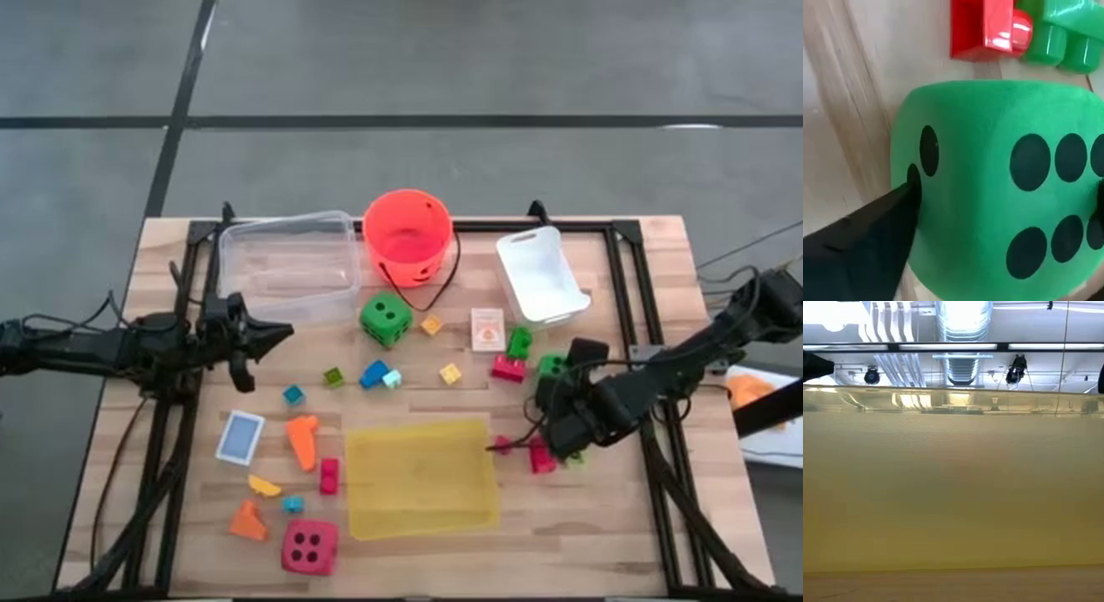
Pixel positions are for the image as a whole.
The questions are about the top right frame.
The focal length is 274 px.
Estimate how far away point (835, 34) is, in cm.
12.4
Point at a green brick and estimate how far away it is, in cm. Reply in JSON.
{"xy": [1072, 29], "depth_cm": 15.4}
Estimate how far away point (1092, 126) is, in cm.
9.4
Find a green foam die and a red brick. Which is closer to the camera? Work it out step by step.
Green foam die: pixel (1005, 159), depth ~ 7.7 cm
Red brick: pixel (989, 29), depth ~ 12.7 cm
Comparison: 7.7 < 12.7
Answer: green foam die
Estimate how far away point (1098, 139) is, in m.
0.097
